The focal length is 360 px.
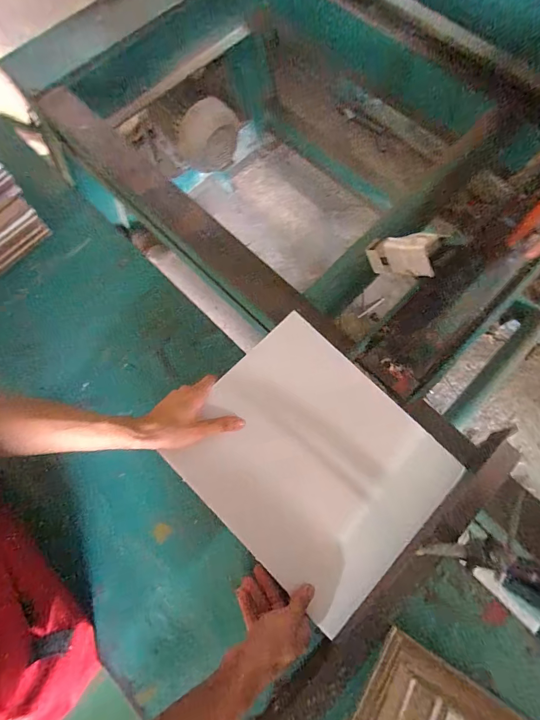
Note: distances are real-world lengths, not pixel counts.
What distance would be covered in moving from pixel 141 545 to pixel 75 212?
0.593 m

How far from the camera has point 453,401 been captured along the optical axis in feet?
4.195

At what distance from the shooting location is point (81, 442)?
15.71 inches

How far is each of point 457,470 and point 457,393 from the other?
920 millimetres

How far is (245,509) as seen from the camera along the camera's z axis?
1.601 ft

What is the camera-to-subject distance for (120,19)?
2.888ft

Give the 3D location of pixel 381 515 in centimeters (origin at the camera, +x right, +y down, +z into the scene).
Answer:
(14.7, 20.6, 47.0)

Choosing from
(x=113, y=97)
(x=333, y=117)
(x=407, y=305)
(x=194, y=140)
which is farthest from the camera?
(x=333, y=117)

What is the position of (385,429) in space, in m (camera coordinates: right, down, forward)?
(0.162, 0.098, 0.497)

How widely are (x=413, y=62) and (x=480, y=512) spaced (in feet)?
4.992

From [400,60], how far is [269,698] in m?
1.770

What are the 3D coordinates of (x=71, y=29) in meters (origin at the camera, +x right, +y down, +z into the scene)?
(-0.483, -0.803, 0.864)

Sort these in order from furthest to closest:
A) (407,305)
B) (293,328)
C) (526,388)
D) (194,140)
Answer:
(526,388) → (194,140) → (407,305) → (293,328)

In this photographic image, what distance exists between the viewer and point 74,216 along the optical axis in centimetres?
66.4

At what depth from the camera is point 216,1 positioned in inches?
36.67

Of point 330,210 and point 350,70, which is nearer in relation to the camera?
point 350,70

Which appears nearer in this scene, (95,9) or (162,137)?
(95,9)

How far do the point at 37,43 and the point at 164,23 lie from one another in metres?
0.316

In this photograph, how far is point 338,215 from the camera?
1.619 metres

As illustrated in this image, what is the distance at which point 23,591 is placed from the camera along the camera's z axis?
0.384m

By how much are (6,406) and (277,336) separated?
333 millimetres

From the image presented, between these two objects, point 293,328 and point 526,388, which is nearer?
point 293,328

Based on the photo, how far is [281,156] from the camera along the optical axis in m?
1.606
